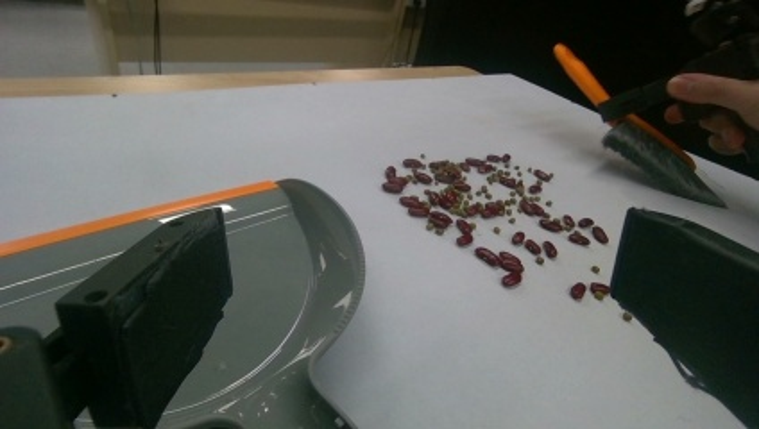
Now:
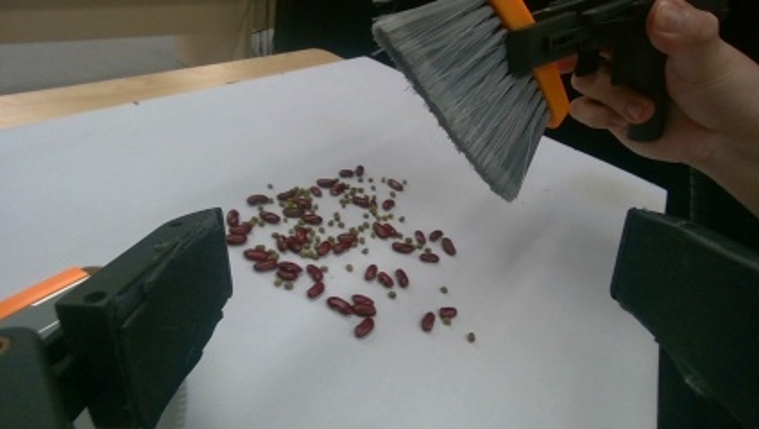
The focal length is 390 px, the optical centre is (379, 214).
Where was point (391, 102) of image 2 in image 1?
[536, 111]
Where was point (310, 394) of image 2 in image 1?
[459, 318]
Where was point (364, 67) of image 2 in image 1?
[509, 81]
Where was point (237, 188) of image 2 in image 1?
[395, 151]
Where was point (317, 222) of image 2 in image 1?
[466, 190]
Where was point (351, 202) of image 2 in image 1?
[498, 181]
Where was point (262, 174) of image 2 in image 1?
[416, 145]
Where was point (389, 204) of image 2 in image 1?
[536, 189]
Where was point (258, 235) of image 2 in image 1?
[412, 189]
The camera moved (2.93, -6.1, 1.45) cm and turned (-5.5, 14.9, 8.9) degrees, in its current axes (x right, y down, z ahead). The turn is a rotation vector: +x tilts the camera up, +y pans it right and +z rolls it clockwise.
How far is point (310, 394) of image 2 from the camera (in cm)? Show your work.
In image 1: (459, 318)
Lens distortion: small
With the camera's turn undone = (459, 318) rotated by (5.5, -14.9, -8.9) degrees = (368, 272)
Parallax in y = 272 - 394 = -122 px
Pixels from centre = 272 - 214 = 58 px
Depth = (focal length * move down - pixels from centre * move ahead) / parallax = (390 * (-6.1) - 58 * 1.45) / (-122) = (-2379 - 84.1) / (-122) = -2463.1 / (-122) = 20.2 cm
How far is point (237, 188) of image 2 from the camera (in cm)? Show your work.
In image 1: (395, 151)
Lens distortion: small
With the camera's turn undone = (395, 151) rotated by (5.5, -14.9, -8.9) degrees = (278, 116)
Parallax in y = 116 - 188 = -72 px
Pixels from centre = 116 - 214 = -98 px
Depth = (focal length * move down - pixels from centre * move ahead) / parallax = (390 * (-6.1) - (-98) * 1.45) / (-72) = (-2379 - (-142.1)) / (-72) = -2236.9 / (-72) = 31.1 cm
